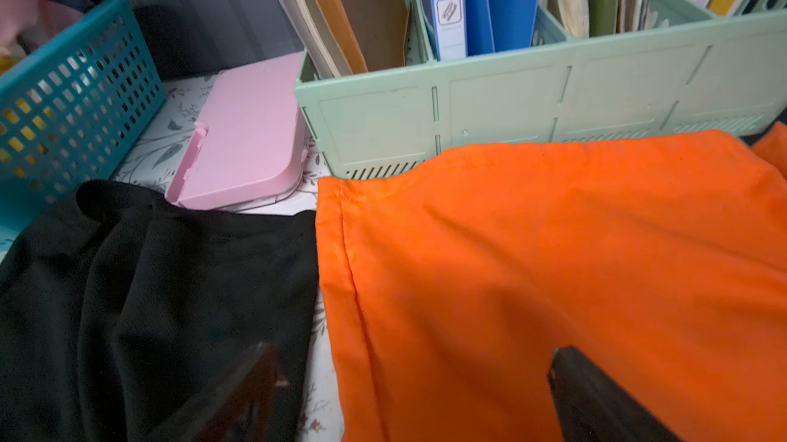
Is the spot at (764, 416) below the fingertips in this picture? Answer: yes
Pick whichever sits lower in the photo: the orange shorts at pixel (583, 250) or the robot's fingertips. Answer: the robot's fingertips
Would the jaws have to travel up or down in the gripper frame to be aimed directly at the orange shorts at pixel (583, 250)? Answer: down
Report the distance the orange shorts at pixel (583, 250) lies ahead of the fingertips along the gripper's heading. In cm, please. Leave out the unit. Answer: 8.6
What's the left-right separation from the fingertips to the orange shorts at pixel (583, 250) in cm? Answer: 9.8 to the right
